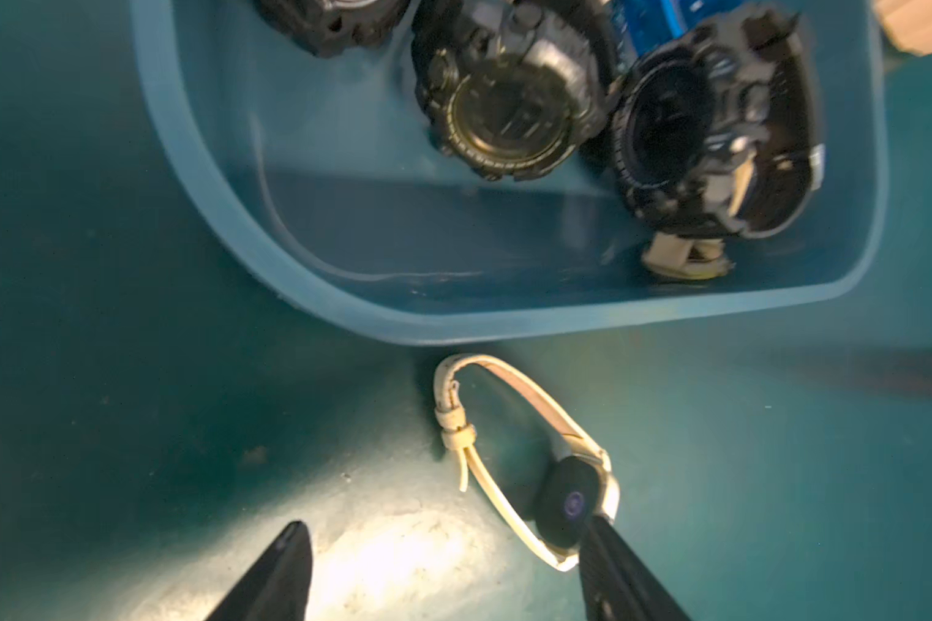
**Question:** Please report the distance between the fingertips and the cream-strapped watch at pixel (x=564, y=499). Tell me briefly.
**Answer:** My estimate: 0.078 m.

